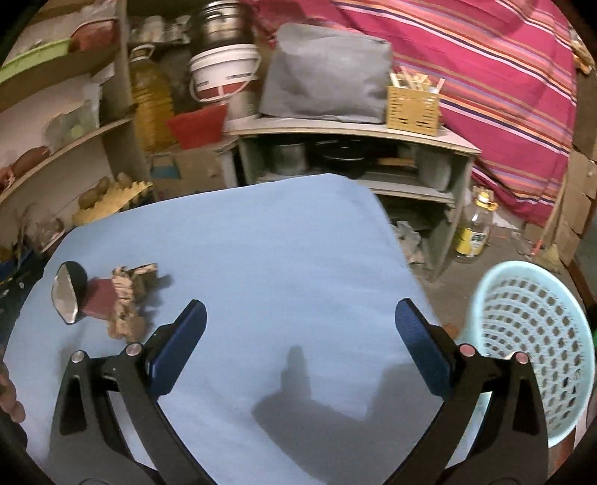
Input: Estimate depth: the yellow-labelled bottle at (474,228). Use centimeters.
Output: ~79.1 centimeters
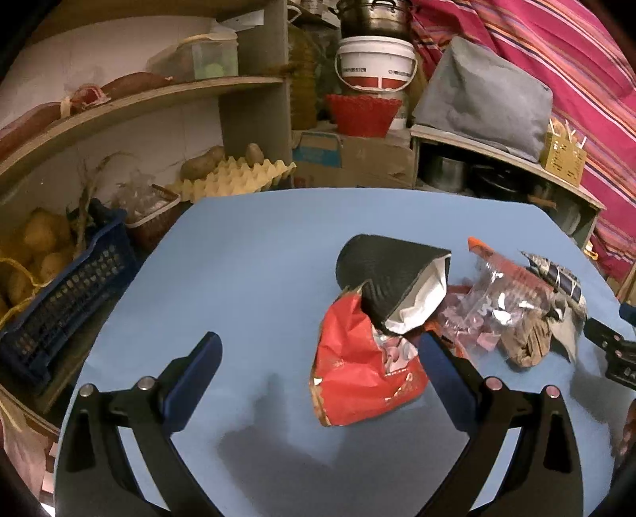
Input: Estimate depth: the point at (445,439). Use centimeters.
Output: ~11.3 centimeters
